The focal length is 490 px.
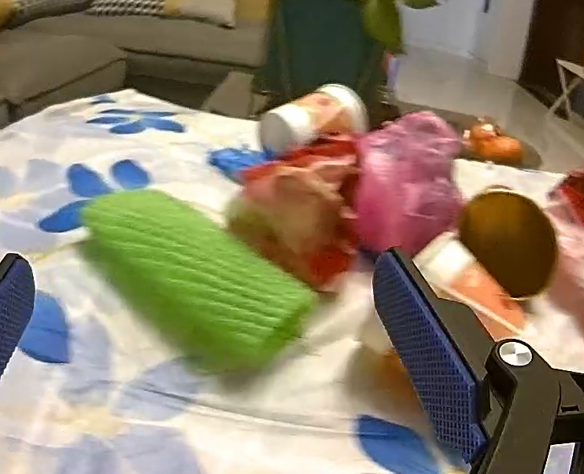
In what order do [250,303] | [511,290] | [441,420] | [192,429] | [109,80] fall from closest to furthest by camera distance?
[441,420]
[192,429]
[250,303]
[511,290]
[109,80]

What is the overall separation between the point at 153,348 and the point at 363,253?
150 mm

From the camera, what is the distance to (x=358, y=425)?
0.702ft

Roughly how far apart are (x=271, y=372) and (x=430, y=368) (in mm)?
147

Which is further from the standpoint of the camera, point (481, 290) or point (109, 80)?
point (109, 80)

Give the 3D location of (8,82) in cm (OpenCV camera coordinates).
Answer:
(-66.4, -34.4, 94.3)

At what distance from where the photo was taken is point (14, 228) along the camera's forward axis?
24.5cm

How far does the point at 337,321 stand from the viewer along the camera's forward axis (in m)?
0.263

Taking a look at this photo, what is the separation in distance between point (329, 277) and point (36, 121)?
29.5cm

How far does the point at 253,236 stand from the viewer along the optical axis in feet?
0.868

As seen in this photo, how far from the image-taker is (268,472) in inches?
7.34

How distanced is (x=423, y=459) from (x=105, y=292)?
6.92 inches

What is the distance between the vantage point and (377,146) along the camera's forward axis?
0.966 feet

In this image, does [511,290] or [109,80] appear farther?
[109,80]

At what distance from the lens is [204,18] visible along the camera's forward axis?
1.800 m

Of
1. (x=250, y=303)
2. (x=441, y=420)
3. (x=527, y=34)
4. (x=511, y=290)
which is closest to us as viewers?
(x=441, y=420)

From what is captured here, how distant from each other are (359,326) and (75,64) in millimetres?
1252

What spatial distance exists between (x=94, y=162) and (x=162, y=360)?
0.177 meters

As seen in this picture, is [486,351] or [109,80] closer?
[486,351]

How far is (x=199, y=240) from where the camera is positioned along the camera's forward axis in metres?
0.240

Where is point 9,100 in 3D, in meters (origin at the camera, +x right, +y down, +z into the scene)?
(-0.628, -0.288, 0.907)

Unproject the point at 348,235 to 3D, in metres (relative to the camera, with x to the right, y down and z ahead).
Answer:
(0.031, 0.000, 0.264)

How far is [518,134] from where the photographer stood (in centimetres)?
259.5
